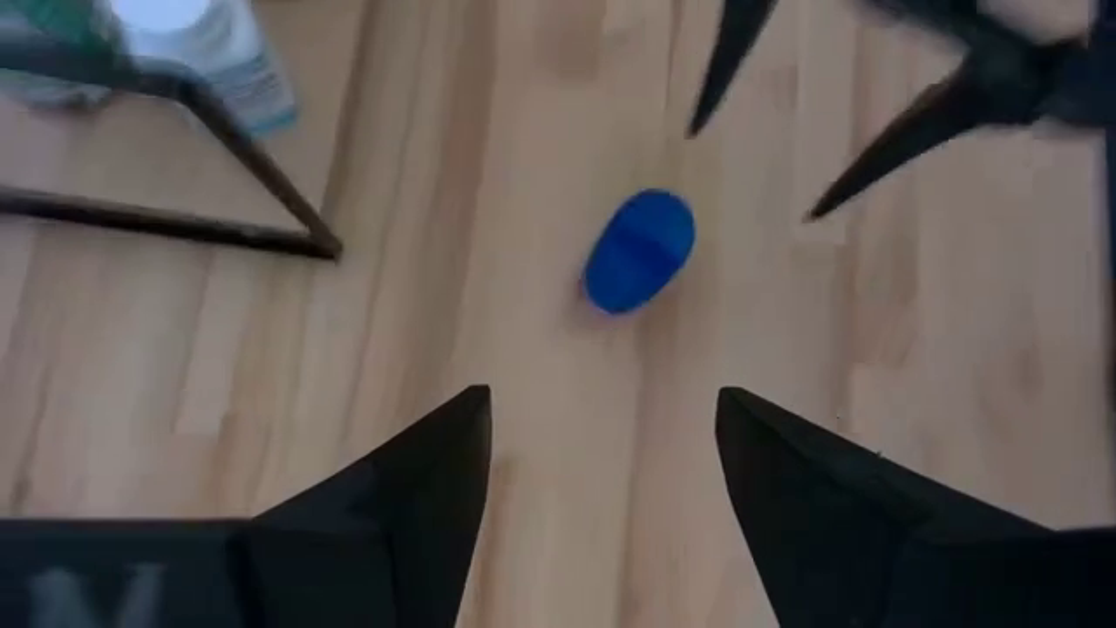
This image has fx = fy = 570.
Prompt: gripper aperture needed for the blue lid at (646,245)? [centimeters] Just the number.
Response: 3.8

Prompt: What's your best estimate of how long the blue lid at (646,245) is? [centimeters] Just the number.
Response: 6.3

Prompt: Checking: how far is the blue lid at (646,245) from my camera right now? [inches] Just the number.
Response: 10.5

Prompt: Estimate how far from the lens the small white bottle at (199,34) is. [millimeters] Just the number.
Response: 218

